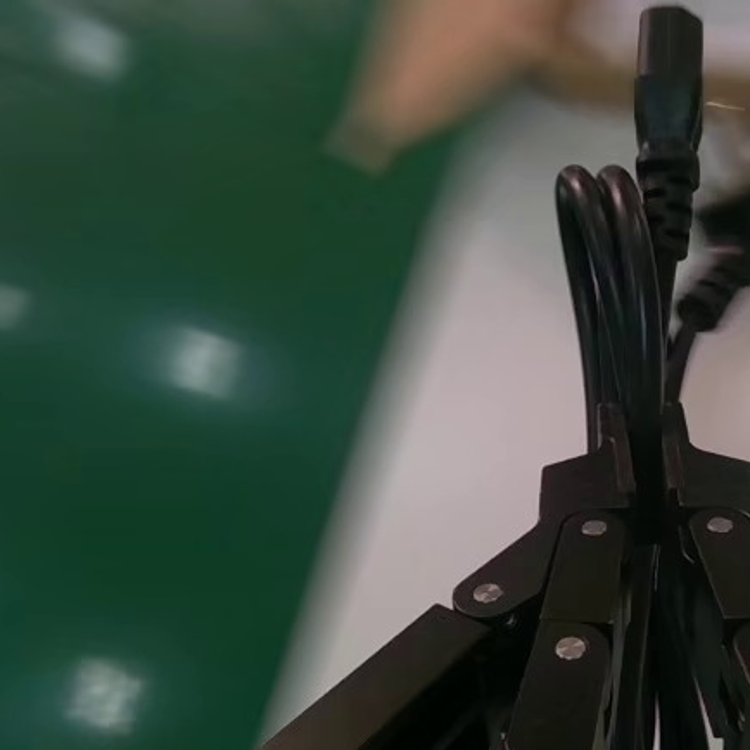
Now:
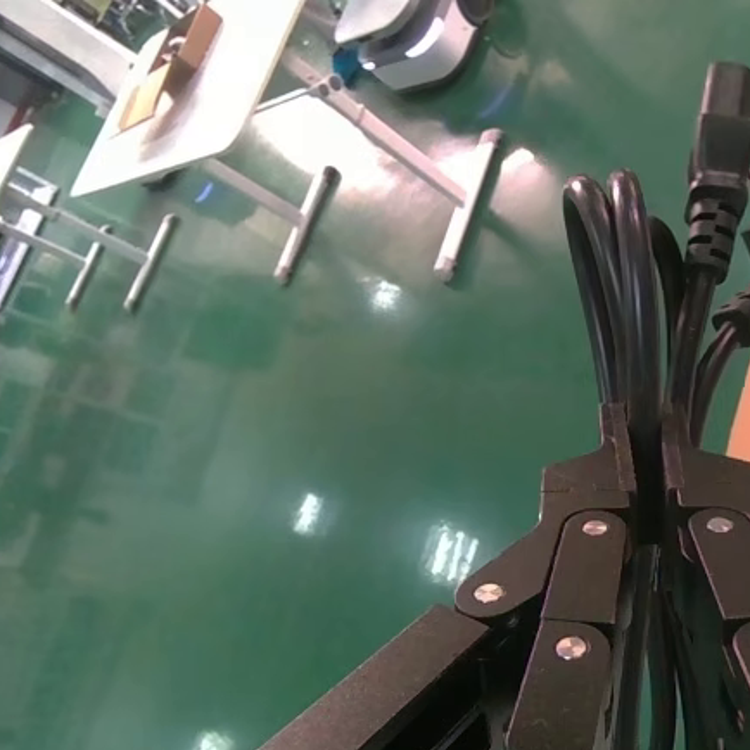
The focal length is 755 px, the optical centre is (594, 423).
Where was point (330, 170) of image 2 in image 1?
out of view
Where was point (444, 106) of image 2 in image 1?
out of view
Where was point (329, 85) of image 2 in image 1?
out of view
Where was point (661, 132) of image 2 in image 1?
out of view
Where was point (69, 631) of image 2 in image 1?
out of view
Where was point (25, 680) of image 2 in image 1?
out of view
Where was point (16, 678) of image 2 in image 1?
out of view
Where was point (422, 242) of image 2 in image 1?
out of view
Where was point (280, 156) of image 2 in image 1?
out of view
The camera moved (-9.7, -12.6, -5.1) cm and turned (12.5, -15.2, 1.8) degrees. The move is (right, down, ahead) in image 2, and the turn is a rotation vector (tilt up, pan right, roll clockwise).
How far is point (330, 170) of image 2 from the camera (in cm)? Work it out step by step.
Match in image 1: out of view, so can't triangulate
Estimated depth ≈ 276.2 cm
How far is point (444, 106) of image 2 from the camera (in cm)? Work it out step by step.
Match in image 1: out of view, so can't triangulate
Estimated depth ≈ 248.8 cm
